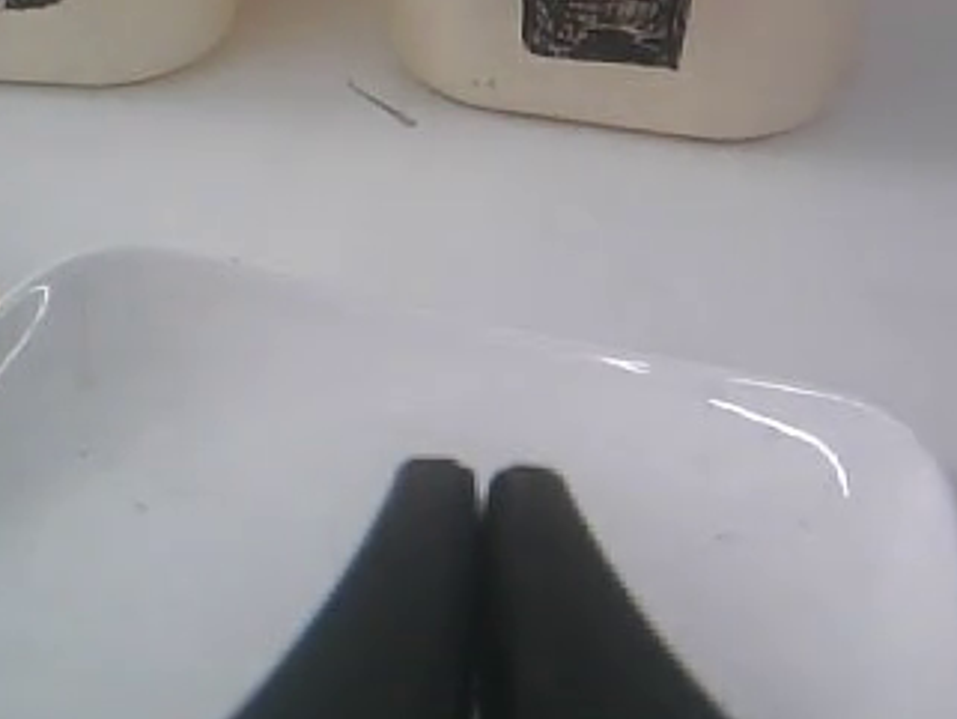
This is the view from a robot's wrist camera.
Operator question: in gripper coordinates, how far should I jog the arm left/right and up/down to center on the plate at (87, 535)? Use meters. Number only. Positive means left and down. 0.091, 0.134
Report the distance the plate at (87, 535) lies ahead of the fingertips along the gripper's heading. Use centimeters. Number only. 20.2
